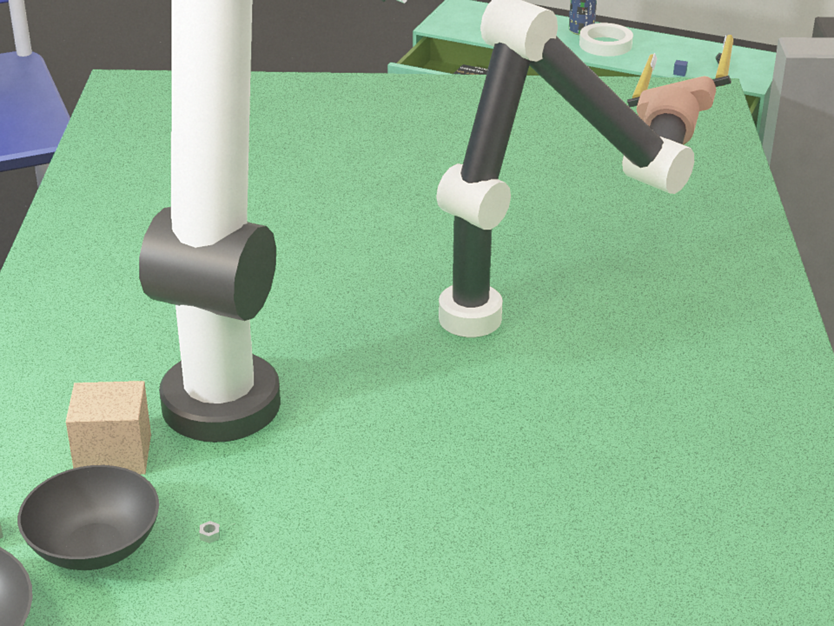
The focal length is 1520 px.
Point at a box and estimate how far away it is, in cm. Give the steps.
Pixel: (109, 425)
Opposite edges: (107, 382), (109, 464)
Size in pixels = √((109 − 107)² + (464 − 382)²) = 82 px
Actual size ≈ 8.7 cm
Depth = focal length × actual size ÷ size in pixels = 1520 × 8.7 ÷ 82 = 161.3 cm
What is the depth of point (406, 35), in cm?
406.9
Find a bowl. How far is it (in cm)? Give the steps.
Pixel: (89, 516)
Opposite edges: (17, 517), (155, 517)
Size in pixels = 155 − 17 = 138 px
Actual size ≈ 13.3 cm
Depth = focal length × actual size ÷ size in pixels = 1520 × 13.3 ÷ 138 = 146.5 cm
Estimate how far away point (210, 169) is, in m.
1.505
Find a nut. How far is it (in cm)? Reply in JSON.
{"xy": [211, 529], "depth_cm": 152.7}
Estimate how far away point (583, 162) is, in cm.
216.4
